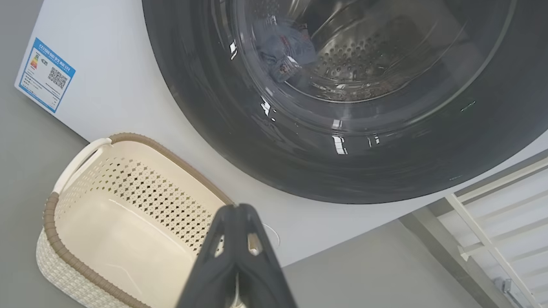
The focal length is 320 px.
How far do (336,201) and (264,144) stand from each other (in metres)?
0.128

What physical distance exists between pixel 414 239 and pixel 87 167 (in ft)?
4.727

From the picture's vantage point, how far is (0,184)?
1.254 ft

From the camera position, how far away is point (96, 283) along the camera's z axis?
298 millimetres

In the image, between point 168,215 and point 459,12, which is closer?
point 459,12

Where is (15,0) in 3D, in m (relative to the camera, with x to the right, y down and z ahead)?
(-0.482, -0.289, 0.538)

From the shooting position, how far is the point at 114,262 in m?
0.447

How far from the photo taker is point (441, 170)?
398 mm

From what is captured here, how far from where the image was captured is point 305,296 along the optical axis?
70.6 cm

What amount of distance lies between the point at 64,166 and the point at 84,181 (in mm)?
86

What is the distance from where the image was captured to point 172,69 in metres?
0.366

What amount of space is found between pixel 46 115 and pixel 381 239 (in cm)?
111.3

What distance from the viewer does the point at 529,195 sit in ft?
4.518

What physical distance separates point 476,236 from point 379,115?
153.3 centimetres

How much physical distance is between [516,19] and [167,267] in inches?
21.79

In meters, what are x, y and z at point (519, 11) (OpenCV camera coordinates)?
(0.233, -0.136, 0.312)

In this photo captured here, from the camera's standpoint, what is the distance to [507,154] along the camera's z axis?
365 mm

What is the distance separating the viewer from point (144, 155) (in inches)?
18.08

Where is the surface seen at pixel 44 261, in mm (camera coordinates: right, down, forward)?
(-257, 122, 327)

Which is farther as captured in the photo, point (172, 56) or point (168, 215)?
point (168, 215)
